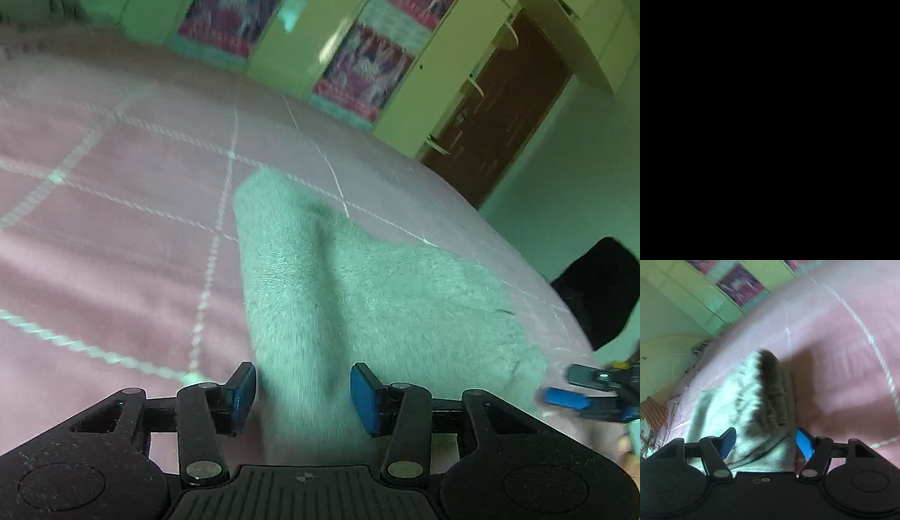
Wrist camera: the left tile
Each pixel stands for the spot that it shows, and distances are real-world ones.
Operator: How far do you reckon the spot at [78, 297] is from the spot at [391, 478]? Answer in a sentence.
Robot: The Euclidean distance from the spot at [78, 297] to the spot at [391, 478] measures 17 cm.
Operator: Say how far the spot at [542, 226] is from the spot at [546, 156]. Answer in a sentence.
Robot: The 3D distance between the spot at [542, 226] and the spot at [546, 156] comes to 66 cm.
Operator: What's the 3D distance the spot at [571, 111] to the spot at [539, 244]? Answer in a sentence.
Robot: A straight line from the spot at [571, 111] to the spot at [539, 244] would be 129 cm long.
Operator: What distance is the spot at [470, 30] from the camera at? Answer in a sentence.
Robot: Along the camera's viewing axis, the spot at [470, 30] is 153 cm out.
Operator: Please determine whether the spot at [78, 297] is closer to the camera than the spot at [546, 156].
Robot: Yes.
Operator: Can you see whether the spot at [539, 244] or the spot at [391, 478] is farther from the camera? Answer in a sentence.
Robot: Given the spot at [539, 244] and the spot at [391, 478], the farther one from the lens is the spot at [539, 244].
